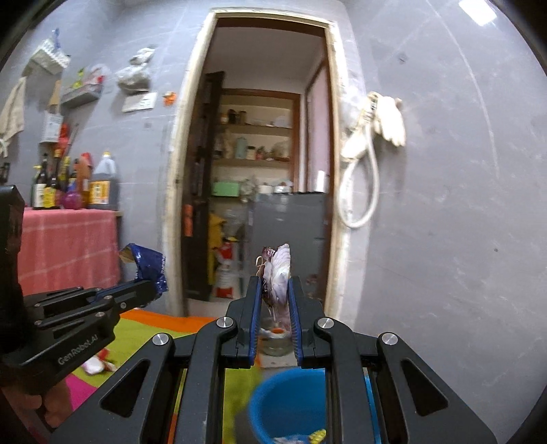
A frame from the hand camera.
**Question:** Pixel (411, 135) and pixel (112, 348): which one is nearer to the camera? Return JSON.
**Answer:** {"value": "pixel (112, 348)"}

**Question:** How far away does pixel (200, 147) sit from the point where this was shot? Report lengths in cm. A rough figure will do. Return JSON.
**Answer:** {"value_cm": 154}

**Question:** I'd like the distance from the camera to pixel (112, 185). Report lengths in cm. A rough figure will do. Return JSON.
**Answer:** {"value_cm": 67}

**Question:** how far behind pixel (131, 332), depth-wise, is pixel (208, 304)? Report lengths in cm. A rough figure will do. Return JSON.
**Answer:** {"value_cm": 122}

**Question:** Let me know the depth of pixel (238, 179). Report lengths in cm. A rough figure will do. Return JSON.
**Answer:** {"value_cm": 208}

